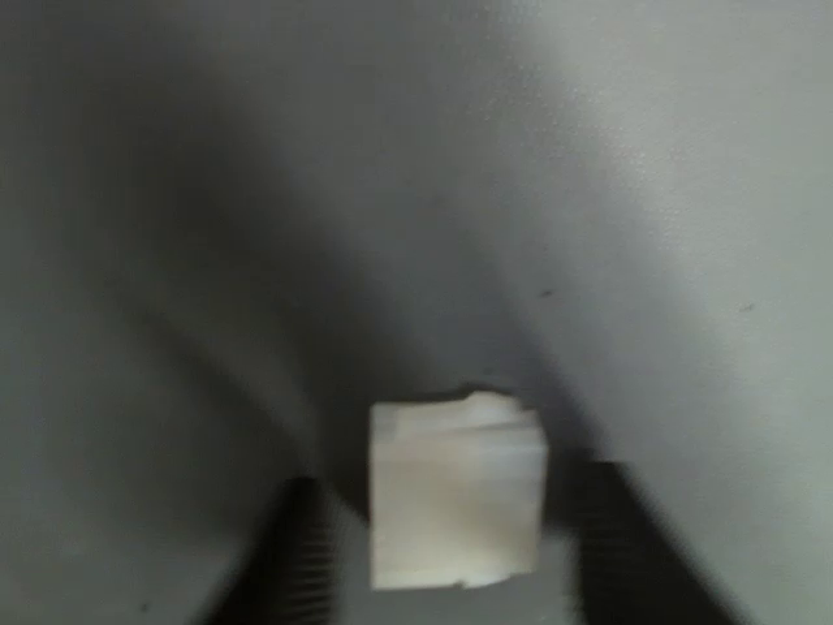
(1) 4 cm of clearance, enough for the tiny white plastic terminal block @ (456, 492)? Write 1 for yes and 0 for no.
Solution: 1
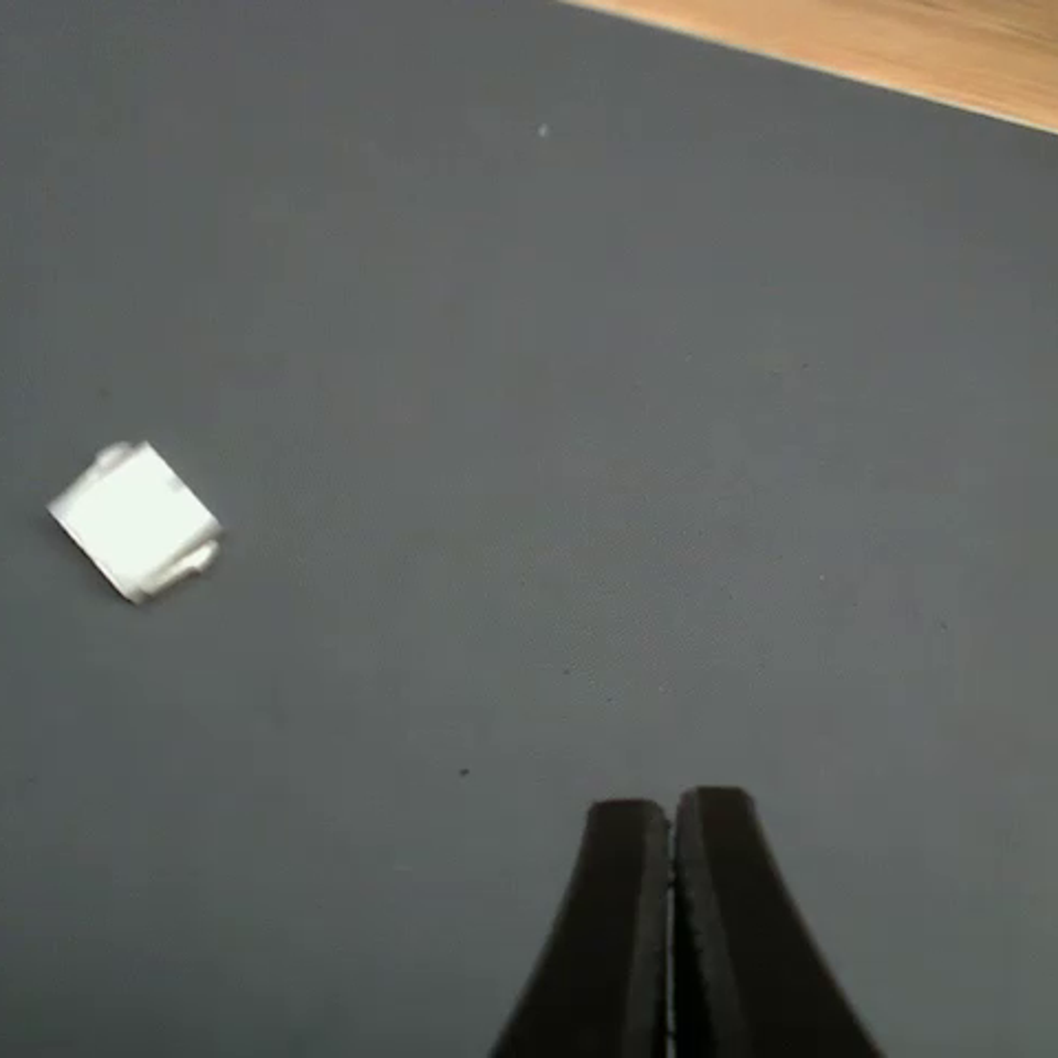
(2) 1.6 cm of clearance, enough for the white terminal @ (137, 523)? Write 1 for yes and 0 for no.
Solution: 0
